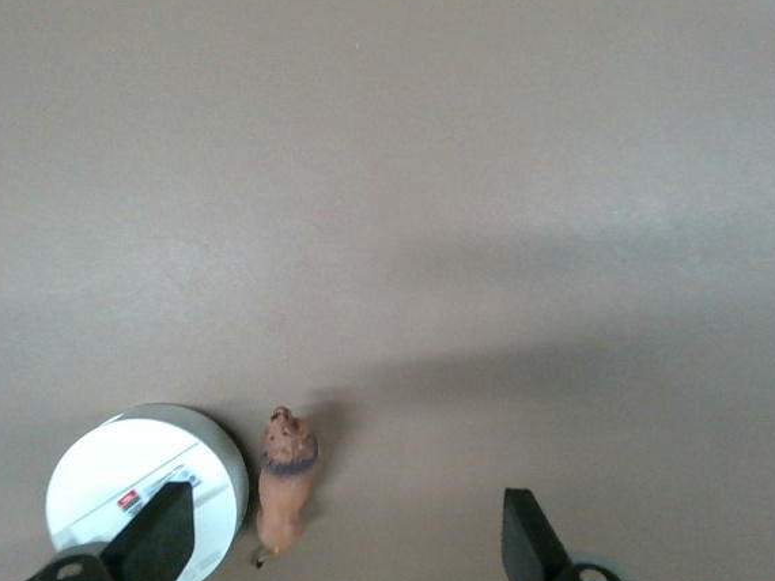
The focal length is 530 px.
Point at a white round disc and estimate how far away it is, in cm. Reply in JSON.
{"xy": [106, 474], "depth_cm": 32.0}
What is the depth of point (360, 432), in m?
0.36
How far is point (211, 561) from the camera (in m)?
0.33
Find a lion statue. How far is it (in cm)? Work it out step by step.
Position in the image: (286, 491)
Edges: (258, 480), (311, 484)
Apparent size = sqrt((311 - 258)**2 + (484 - 480)**2) = 53 px
Actual size ~ 3.0 cm
Distance from the camera = focal length * actual size / apparent size = 530 * 3.0 / 53 = 30.0 cm
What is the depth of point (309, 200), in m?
0.35
